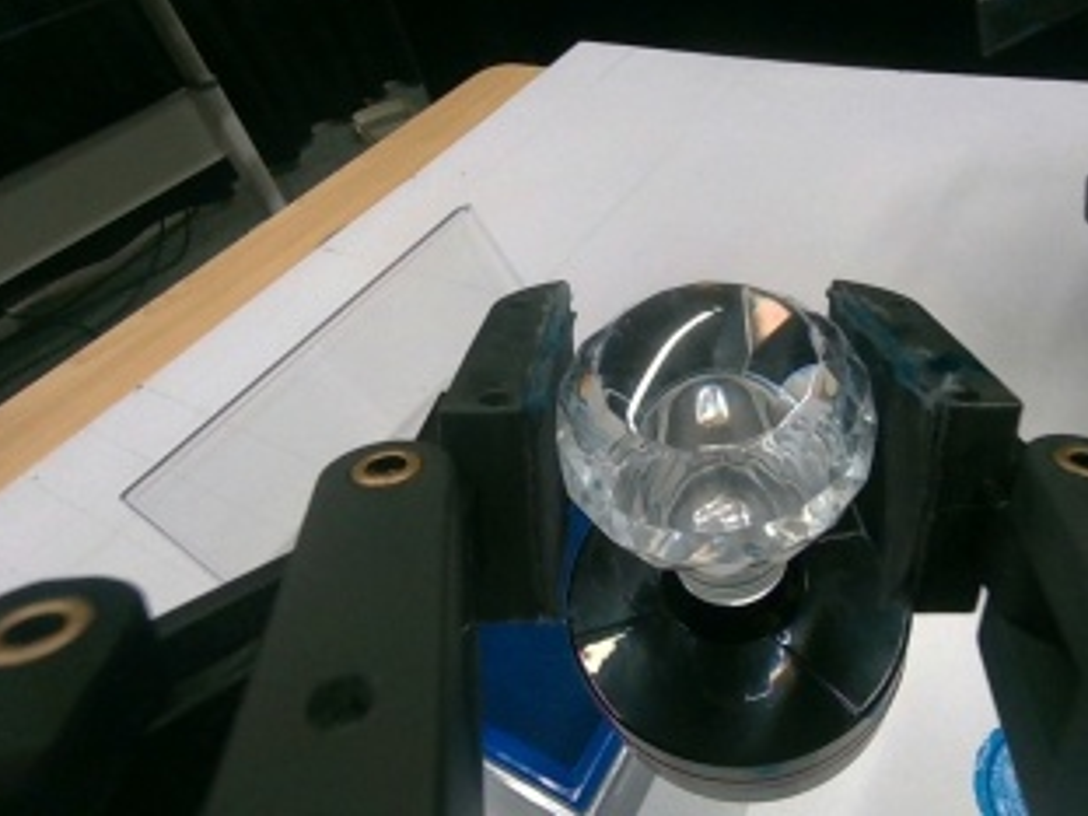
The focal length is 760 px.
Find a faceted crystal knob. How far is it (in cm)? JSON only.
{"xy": [760, 492], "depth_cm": 8.2}
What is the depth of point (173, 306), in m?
0.444
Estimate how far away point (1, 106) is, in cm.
128.8
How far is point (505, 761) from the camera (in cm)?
20.3
